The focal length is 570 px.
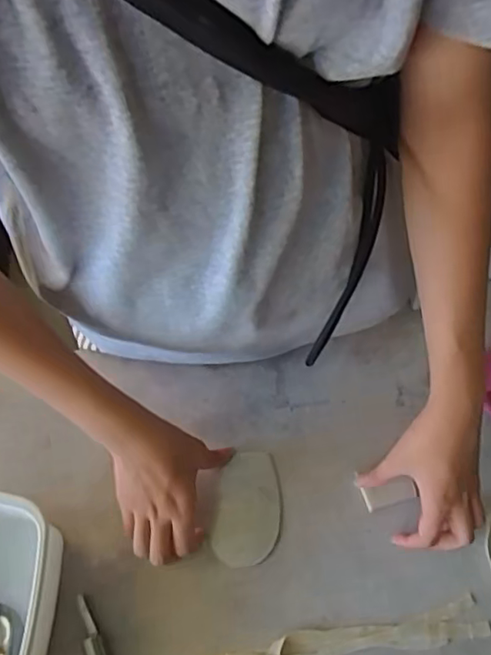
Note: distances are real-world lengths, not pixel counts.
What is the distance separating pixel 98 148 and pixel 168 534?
30.1 cm

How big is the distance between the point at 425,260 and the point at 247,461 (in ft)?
0.797

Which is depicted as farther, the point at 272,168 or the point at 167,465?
the point at 167,465

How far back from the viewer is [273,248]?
354 mm

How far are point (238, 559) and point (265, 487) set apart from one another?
6.8 centimetres

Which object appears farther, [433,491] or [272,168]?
[433,491]

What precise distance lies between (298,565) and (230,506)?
0.082m

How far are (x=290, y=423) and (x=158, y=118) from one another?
0.323 meters

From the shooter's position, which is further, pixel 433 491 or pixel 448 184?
pixel 433 491

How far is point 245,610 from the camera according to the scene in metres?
0.462

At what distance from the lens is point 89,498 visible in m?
0.521

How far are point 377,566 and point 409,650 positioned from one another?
0.238 feet

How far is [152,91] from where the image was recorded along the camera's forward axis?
259 millimetres

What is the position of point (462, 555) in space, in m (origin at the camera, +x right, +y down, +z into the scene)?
(0.188, 0.198, 0.455)

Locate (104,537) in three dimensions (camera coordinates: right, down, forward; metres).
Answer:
(-0.126, 0.192, 0.502)

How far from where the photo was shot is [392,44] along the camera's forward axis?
26.2 centimetres

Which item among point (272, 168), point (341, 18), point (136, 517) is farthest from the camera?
point (136, 517)

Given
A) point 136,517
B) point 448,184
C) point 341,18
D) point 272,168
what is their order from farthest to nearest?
point 136,517 > point 448,184 > point 272,168 > point 341,18

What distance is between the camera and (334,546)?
47.7cm

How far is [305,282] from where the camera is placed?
0.413m

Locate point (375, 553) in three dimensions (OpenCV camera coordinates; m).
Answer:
(0.115, 0.200, 0.470)

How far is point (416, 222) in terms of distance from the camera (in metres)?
0.397

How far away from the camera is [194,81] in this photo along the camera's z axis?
10.38 inches
